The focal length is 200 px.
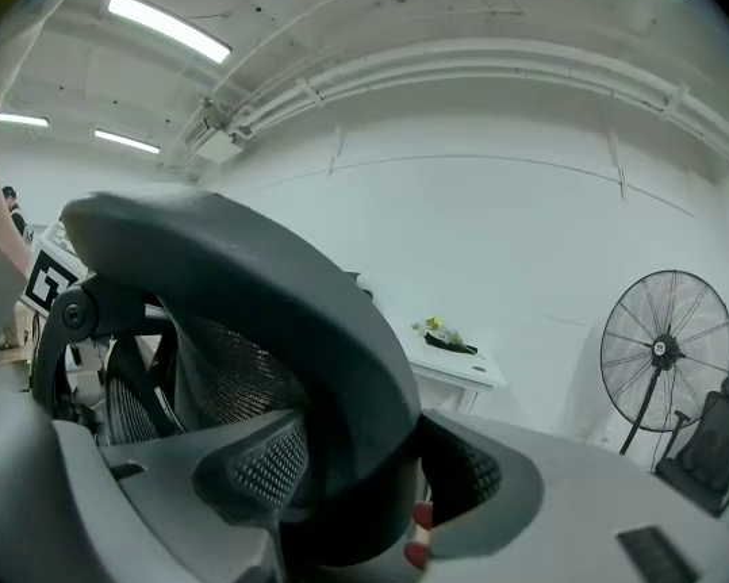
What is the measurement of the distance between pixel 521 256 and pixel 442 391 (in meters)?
1.220

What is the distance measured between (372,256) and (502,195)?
1.230 m

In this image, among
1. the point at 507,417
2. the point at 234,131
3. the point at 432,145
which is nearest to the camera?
the point at 507,417

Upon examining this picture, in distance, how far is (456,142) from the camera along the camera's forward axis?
5.357ft

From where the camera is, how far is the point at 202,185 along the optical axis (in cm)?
421.4

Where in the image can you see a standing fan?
[668, 351]

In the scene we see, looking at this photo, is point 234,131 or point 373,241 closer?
point 373,241

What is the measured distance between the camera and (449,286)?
1556mm

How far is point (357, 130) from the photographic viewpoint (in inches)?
84.50

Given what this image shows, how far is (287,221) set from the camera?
8.014ft

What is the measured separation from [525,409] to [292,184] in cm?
344.0

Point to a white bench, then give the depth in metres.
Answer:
(453, 360), 1.136 metres

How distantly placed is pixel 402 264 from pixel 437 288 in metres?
0.363

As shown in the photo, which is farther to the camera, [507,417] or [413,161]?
[413,161]

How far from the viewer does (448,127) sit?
5.507ft

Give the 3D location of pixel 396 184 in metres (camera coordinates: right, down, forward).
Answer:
(0.311, -1.021, 1.845)

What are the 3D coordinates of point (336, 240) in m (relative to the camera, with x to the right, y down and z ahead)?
(-0.289, -0.529, 2.071)

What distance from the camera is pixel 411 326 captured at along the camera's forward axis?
1.620 metres

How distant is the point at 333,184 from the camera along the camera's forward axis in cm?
218.1
